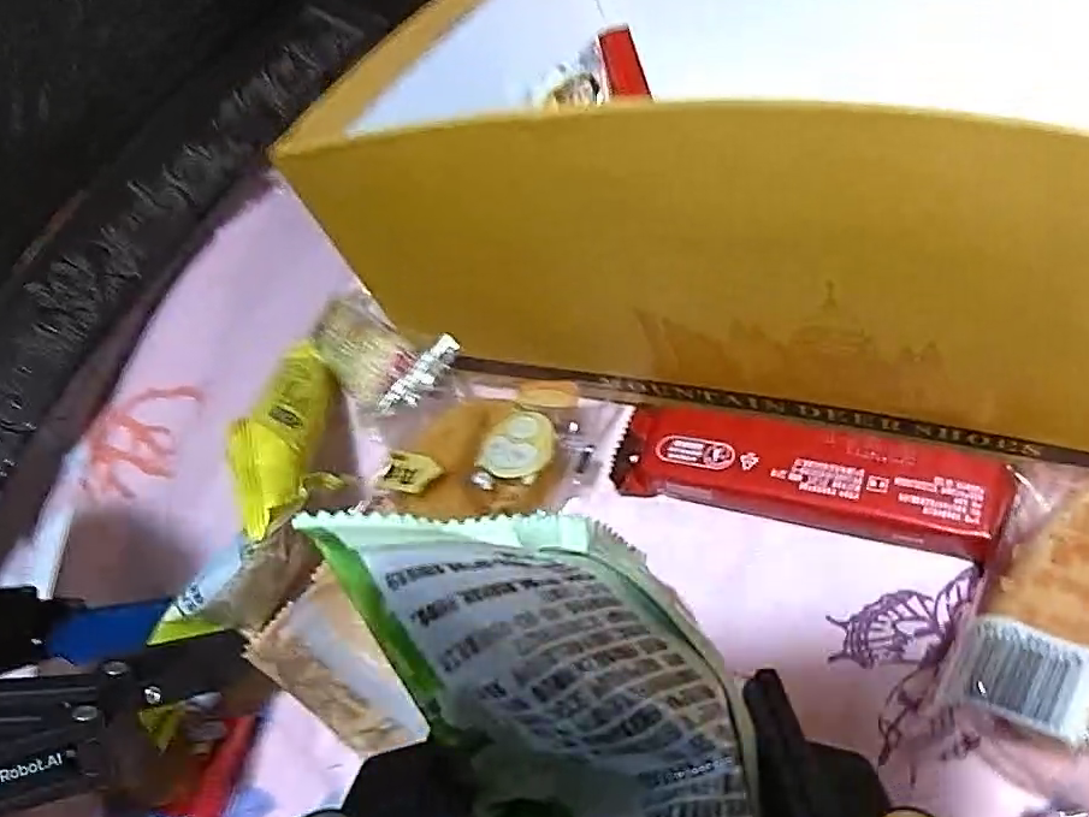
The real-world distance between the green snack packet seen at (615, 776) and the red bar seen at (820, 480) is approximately 130 millimeters.
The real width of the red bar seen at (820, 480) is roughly 29 millimeters.
